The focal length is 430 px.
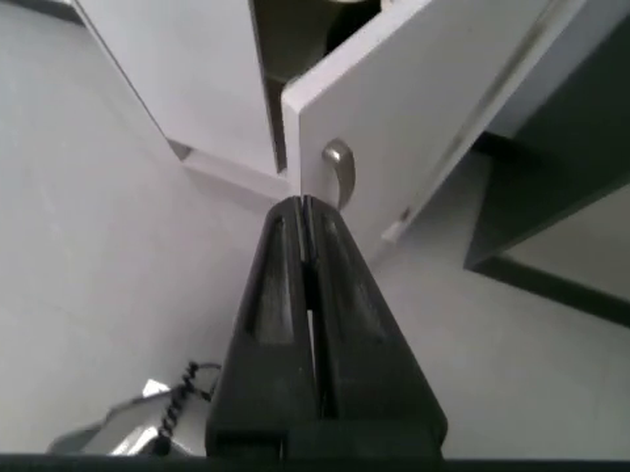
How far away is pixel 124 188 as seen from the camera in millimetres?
1111

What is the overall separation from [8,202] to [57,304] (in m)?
0.33

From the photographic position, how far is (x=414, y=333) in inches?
41.40

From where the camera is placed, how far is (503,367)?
3.394ft

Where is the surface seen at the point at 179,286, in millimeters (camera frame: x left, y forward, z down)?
(344, 1050, 128)

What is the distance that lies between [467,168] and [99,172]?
38.62 inches

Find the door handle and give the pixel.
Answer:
(339, 165)

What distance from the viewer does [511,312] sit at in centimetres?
106.2

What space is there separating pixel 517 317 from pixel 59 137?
1294mm

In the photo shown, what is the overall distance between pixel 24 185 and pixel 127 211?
31.6 cm

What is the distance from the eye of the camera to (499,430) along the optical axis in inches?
39.55

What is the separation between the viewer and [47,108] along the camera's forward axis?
1.16m

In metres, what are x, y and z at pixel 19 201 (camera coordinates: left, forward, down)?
(0.813, 1.093, -0.096)

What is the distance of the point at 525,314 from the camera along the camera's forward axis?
1.06 meters

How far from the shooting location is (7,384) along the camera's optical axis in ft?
3.21
